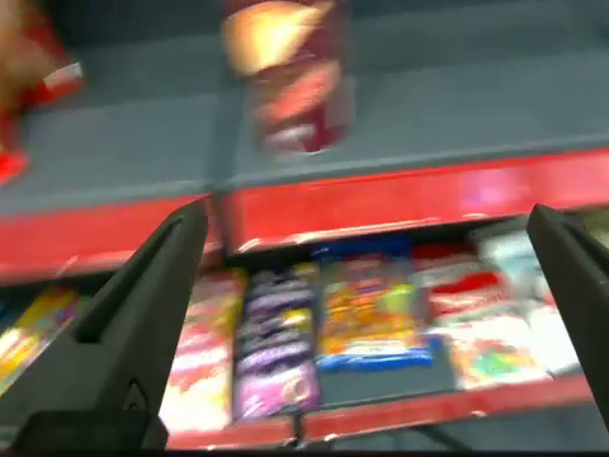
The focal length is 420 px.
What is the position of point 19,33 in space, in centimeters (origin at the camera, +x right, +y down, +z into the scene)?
(-24.3, -16.7, 38.0)

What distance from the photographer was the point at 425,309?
0.64 meters

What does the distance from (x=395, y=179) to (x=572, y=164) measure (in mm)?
123

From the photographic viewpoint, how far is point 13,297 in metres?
0.76

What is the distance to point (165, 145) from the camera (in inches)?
12.93

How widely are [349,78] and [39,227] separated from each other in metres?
0.27

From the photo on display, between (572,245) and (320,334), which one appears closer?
(572,245)

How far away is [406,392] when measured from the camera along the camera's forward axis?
22.56 inches

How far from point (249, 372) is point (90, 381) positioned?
571mm

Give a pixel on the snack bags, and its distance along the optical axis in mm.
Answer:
(366,311), 632 mm

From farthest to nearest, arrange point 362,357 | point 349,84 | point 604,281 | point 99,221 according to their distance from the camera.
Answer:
1. point 362,357
2. point 349,84
3. point 99,221
4. point 604,281

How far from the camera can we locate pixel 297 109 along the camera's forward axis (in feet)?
0.89

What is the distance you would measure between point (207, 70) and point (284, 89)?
18.8cm

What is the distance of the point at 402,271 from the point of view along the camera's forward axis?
67.9 centimetres

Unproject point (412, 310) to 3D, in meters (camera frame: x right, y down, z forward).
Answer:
(0.168, 0.127, 0.631)

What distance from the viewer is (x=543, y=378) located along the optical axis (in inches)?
22.36

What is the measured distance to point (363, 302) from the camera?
642mm

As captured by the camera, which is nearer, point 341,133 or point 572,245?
point 572,245
